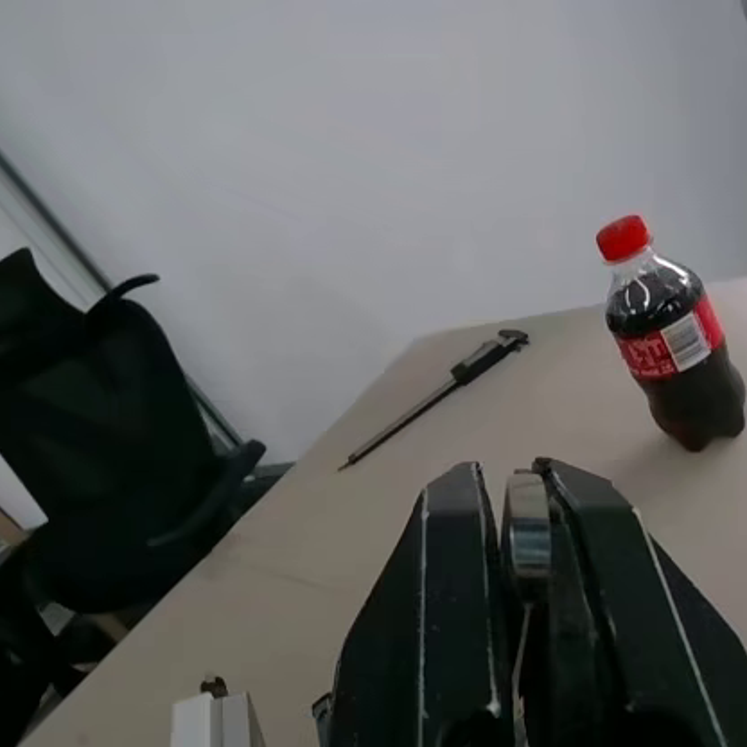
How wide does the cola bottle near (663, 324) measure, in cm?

5.7 cm

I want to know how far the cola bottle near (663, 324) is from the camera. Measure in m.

0.403 m

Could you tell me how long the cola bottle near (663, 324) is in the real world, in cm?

14.4 cm

